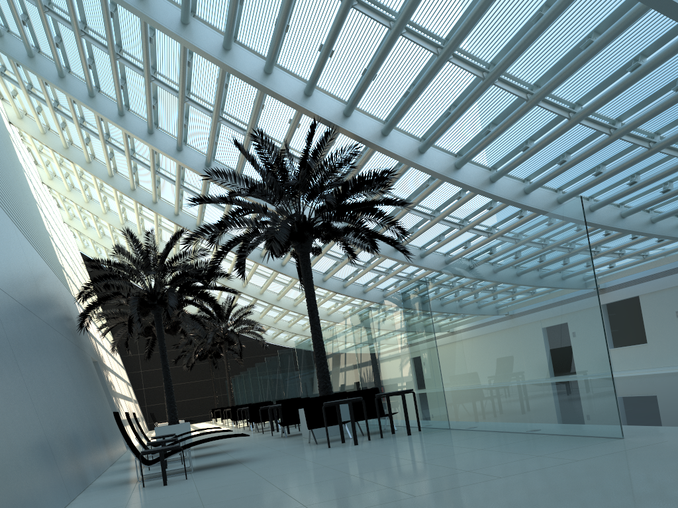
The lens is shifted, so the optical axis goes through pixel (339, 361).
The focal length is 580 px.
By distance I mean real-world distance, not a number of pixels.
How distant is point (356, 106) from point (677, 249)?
37.8 feet

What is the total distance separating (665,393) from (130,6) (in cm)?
1307

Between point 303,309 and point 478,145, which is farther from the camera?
point 303,309

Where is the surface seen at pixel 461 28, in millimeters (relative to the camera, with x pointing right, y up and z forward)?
(2036, 5519, 9571)

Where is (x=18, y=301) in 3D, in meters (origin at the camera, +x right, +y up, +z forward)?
(-5.37, 1.00, 9.69)

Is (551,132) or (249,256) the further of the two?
(249,256)

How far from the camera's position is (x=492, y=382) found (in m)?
8.39

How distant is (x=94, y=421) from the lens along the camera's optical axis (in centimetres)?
1339

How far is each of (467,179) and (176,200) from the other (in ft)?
41.3

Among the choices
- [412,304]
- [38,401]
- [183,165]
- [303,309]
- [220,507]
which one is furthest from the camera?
[303,309]

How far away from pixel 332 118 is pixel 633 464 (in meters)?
10.5

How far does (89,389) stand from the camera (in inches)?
580

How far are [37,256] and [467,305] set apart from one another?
11.5 m

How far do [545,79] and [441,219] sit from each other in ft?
21.2

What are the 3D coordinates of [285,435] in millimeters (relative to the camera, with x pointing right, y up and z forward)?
(-1364, -1878, 14589)

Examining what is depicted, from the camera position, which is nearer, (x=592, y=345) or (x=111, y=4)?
(x=592, y=345)

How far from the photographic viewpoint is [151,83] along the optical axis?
15.0 meters

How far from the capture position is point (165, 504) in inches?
253

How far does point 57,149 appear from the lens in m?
22.6

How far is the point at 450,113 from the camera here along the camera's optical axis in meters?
12.0

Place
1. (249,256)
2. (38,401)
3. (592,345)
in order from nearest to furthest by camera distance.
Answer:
(592,345)
(38,401)
(249,256)

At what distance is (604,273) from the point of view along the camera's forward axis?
20.7m

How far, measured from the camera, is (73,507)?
730 cm
